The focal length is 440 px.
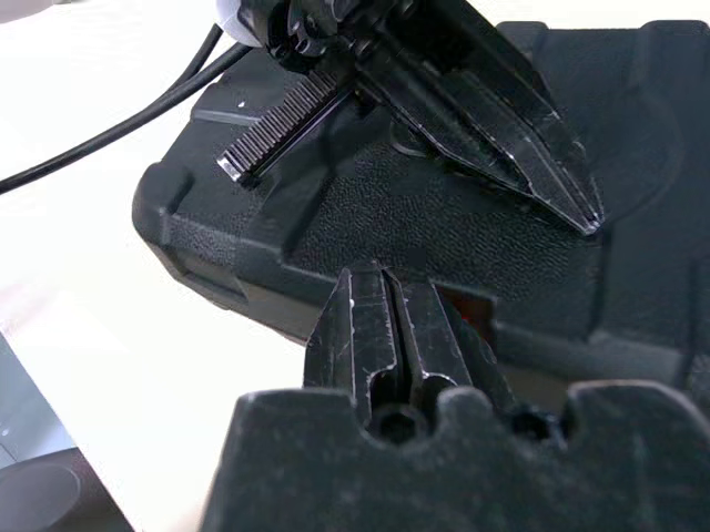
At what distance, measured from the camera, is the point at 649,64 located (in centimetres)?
13.7

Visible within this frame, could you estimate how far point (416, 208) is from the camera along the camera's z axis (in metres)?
0.13

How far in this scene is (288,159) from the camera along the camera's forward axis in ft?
0.48

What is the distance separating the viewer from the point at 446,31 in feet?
0.37

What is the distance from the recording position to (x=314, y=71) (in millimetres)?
127

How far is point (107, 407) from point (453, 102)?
17.2 cm

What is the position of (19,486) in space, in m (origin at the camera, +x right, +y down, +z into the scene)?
(-0.216, 0.145, 0.284)

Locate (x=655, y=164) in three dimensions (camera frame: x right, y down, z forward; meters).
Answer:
(0.083, -0.027, 0.118)

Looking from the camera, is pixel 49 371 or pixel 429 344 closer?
pixel 429 344

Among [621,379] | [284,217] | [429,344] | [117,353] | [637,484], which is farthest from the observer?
[117,353]

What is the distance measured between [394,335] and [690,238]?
0.273 ft

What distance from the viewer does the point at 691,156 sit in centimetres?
11.6

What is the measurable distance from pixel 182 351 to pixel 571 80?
17.7 centimetres

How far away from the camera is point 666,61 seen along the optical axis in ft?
0.45

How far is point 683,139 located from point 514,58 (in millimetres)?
53

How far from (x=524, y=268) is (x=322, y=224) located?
0.06 metres

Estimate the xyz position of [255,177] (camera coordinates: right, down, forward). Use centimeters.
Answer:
(-2.8, -2.6, 12.9)

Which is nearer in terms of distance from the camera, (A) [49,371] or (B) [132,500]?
(B) [132,500]

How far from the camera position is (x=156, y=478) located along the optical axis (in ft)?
0.51

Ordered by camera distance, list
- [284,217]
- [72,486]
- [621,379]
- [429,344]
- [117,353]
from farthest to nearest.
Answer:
[72,486] → [117,353] → [284,217] → [621,379] → [429,344]

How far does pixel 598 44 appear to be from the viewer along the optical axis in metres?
0.15

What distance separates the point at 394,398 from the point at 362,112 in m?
0.11

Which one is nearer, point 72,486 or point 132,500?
point 132,500
